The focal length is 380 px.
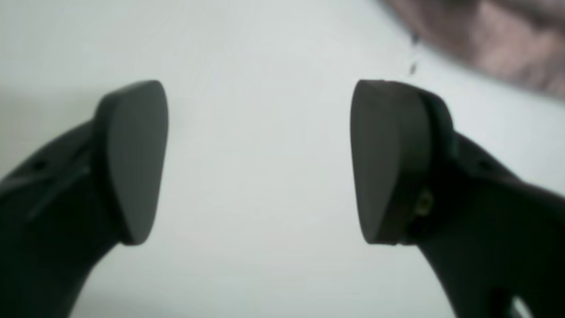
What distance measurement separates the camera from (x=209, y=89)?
0.584ft

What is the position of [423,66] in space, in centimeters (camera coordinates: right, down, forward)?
(6.5, -4.3, 17.6)

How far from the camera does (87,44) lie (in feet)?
0.567

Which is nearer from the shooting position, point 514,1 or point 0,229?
point 0,229

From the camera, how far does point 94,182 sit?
78 millimetres

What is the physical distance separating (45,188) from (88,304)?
0.167 meters

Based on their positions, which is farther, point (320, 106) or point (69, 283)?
point (320, 106)

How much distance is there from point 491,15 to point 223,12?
0.399 ft

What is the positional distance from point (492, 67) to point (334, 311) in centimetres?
14.3

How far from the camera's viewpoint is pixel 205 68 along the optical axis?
176mm

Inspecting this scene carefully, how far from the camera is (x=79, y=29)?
171 millimetres

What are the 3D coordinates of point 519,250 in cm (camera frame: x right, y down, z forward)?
(4.0, 1.5, 6.7)

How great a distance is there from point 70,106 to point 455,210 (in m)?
0.175

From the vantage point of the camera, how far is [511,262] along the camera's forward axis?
0.069m

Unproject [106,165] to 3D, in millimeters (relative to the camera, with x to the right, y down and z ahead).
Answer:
(-36, 1, 77)

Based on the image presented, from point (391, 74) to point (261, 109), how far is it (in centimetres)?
6.3

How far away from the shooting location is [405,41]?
0.173 meters

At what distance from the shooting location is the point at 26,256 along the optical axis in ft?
0.214

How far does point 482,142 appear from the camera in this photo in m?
0.186

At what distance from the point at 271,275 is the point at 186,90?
4.07 inches
